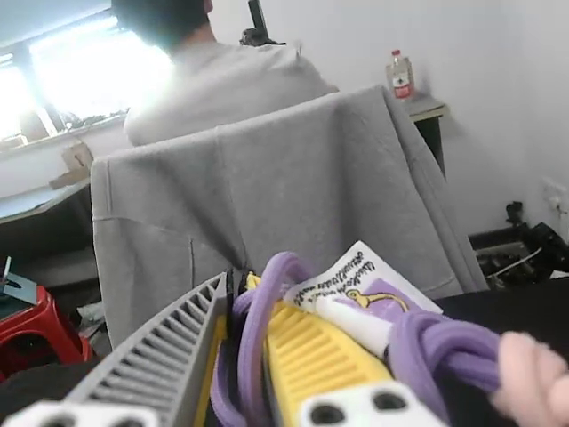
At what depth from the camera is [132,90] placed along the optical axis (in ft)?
7.279

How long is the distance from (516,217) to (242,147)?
1.632m

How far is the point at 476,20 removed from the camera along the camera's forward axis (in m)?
1.561

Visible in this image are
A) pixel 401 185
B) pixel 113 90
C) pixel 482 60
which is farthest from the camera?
pixel 113 90

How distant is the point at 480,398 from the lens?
1.149 feet

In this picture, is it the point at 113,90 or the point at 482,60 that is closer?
the point at 482,60

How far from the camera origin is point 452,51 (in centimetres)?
162.2

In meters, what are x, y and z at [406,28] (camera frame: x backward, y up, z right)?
(-1.672, 0.748, 0.556)

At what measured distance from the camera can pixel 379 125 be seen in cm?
54.0

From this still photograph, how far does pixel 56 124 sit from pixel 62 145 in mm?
116

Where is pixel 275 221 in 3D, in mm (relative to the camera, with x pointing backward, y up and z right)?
(-572, -16, 4)

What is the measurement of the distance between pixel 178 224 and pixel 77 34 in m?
2.003

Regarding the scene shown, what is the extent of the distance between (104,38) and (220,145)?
1934 millimetres

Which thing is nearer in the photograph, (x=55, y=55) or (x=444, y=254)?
(x=444, y=254)

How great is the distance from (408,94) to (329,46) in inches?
15.88

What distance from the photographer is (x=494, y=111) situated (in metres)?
1.649

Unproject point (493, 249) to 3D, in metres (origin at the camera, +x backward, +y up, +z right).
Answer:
(-1.816, -0.179, 0.996)

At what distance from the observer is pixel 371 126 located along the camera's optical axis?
1.772 feet

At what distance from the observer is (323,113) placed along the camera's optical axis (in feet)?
1.773

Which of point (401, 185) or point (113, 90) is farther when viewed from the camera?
point (113, 90)

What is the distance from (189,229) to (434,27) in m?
1.488

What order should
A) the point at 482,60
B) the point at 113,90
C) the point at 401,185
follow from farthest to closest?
the point at 113,90, the point at 482,60, the point at 401,185

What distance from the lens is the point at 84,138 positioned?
2299mm
